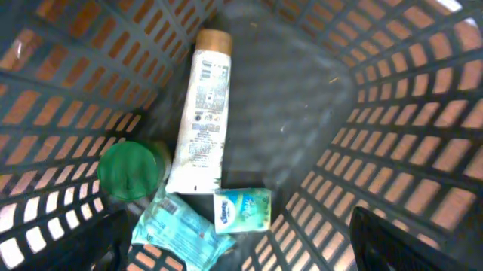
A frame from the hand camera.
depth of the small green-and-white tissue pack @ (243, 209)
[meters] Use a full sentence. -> The small green-and-white tissue pack @ (243, 209) lies at roughly 0.319 meters from the camera.
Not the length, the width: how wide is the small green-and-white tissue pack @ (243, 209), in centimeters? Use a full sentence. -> The physical width of the small green-and-white tissue pack @ (243, 209) comes out to 7.5 centimeters.
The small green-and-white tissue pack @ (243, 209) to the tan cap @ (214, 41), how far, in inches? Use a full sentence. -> The actual distance between the small green-and-white tissue pack @ (243, 209) and the tan cap @ (214, 41) is close to 8.5 inches.
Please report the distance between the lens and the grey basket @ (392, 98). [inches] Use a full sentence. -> The grey basket @ (392, 98) sits 10.5 inches from the camera.
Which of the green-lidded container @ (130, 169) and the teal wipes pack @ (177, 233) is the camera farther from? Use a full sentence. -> For the green-lidded container @ (130, 169) versus the teal wipes pack @ (177, 233), the deeper object is the teal wipes pack.
